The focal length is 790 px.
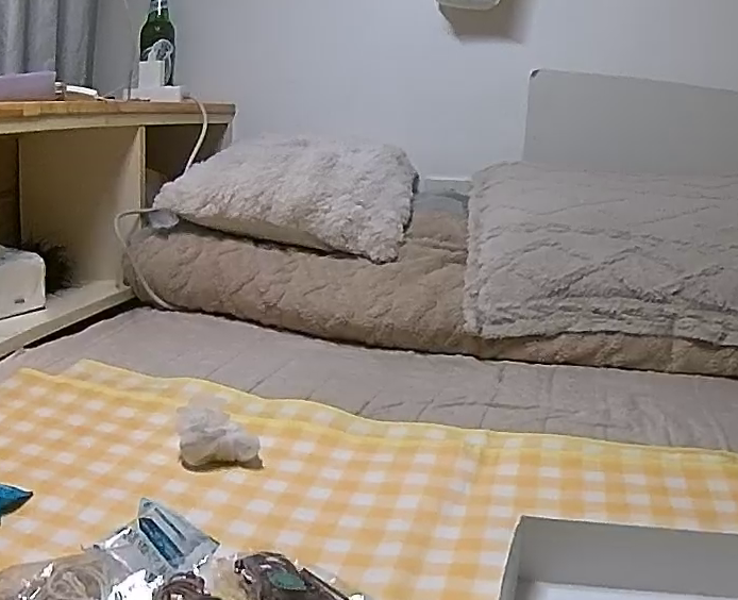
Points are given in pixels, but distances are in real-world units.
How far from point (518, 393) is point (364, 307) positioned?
26.8 centimetres

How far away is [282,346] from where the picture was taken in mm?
1045

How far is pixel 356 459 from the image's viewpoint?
2.356 feet

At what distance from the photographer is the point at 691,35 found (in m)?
1.277

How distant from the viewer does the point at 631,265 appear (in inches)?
41.43

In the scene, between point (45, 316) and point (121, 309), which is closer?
point (45, 316)

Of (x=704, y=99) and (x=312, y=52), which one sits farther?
(x=312, y=52)

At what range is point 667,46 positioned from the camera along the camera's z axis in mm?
1293

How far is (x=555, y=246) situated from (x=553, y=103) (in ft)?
1.285

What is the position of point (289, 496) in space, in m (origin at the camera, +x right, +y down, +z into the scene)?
(-0.069, 0.162, 0.651)

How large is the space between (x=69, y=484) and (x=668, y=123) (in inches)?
44.73

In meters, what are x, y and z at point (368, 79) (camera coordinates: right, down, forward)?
(-0.010, -0.409, 1.434)

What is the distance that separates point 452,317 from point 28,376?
21.63 inches

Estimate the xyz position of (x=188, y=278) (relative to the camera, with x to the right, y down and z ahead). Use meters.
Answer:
(-0.266, -0.036, 1.151)

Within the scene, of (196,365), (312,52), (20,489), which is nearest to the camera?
(20,489)

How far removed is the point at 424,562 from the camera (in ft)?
1.791

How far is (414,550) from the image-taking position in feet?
1.855

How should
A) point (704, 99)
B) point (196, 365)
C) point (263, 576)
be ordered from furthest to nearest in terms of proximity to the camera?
point (704, 99) > point (196, 365) > point (263, 576)

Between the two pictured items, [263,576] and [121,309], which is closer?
[263,576]

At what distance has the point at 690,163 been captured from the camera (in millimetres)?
1312

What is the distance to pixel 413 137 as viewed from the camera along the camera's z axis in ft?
4.718

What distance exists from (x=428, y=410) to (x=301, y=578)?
371 millimetres

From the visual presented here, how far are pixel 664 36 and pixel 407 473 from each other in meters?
0.993
